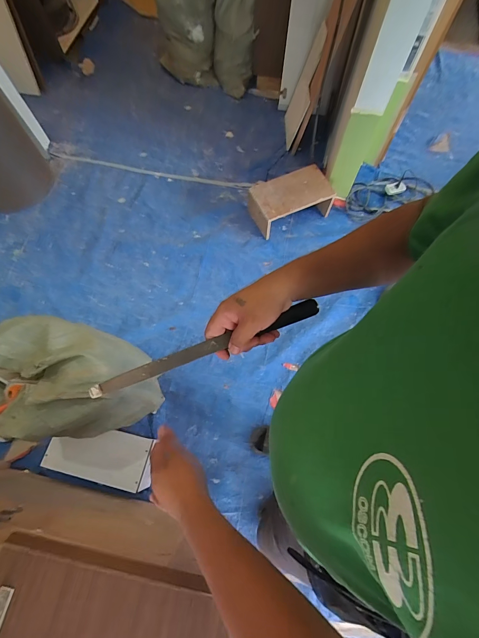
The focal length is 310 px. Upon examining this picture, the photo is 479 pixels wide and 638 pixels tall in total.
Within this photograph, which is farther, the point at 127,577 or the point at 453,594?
the point at 127,577

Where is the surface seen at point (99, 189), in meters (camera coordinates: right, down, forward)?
(-0.799, -0.742, 1.769)

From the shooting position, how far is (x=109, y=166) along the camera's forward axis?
1.810m

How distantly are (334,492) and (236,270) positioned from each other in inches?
53.28

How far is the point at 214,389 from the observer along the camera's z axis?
133.2 cm

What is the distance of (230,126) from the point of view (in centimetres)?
186.8

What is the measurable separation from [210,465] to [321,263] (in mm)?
1070

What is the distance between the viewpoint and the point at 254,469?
1232 millimetres

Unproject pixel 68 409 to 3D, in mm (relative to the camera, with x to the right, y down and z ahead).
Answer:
(-456, 243, 825)

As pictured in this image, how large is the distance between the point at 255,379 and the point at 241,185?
1.074 metres

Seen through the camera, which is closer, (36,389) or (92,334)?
(36,389)

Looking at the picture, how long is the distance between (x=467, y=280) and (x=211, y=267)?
4.517 feet

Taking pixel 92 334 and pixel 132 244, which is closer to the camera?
pixel 92 334

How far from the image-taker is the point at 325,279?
418mm

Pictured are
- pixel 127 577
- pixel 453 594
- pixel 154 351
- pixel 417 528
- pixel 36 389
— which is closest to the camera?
pixel 453 594

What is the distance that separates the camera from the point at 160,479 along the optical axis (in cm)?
40.7

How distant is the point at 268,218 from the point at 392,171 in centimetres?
79.1

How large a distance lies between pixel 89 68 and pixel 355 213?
2.065 m

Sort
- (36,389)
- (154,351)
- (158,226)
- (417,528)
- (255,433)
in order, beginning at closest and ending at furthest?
(417,528)
(36,389)
(255,433)
(154,351)
(158,226)

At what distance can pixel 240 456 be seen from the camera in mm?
1255

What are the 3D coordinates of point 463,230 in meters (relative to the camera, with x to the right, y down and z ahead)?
(0.163, -0.064, 0.224)

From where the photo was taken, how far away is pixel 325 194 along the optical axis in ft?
4.784

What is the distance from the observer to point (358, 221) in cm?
161.0
